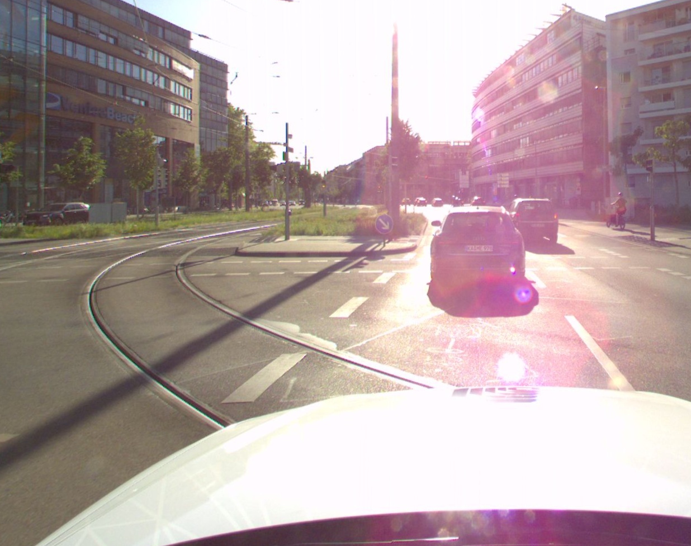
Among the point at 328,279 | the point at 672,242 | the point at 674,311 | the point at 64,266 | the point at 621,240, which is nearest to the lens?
the point at 674,311

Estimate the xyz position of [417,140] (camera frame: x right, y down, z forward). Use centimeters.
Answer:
(472, -840, 3464)

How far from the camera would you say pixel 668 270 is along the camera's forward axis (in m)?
11.2

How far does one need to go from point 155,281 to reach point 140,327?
15.6ft

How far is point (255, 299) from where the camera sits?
925cm

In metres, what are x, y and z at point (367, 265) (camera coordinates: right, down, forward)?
(0.66, -0.20, 14.10)

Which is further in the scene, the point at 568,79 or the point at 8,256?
the point at 568,79

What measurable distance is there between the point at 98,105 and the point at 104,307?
66633 millimetres

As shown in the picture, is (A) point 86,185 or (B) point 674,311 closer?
(B) point 674,311

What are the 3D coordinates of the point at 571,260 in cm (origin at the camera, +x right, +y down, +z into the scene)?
(614, -24, 1394)

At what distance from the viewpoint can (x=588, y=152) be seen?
189 ft

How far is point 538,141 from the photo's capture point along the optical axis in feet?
233

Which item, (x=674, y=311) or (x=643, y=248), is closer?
(x=674, y=311)

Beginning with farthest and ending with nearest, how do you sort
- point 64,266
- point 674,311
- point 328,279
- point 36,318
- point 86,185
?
1. point 86,185
2. point 64,266
3. point 328,279
4. point 36,318
5. point 674,311

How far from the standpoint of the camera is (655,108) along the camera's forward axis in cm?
4754

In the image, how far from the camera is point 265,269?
13675 millimetres

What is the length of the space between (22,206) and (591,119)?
5705cm

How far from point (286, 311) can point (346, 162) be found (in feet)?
159

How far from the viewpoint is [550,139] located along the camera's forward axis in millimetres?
67008

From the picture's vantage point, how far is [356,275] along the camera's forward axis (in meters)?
11.7

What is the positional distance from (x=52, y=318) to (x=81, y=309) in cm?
67

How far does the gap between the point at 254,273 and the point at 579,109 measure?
187 ft

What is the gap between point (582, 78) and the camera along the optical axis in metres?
56.2
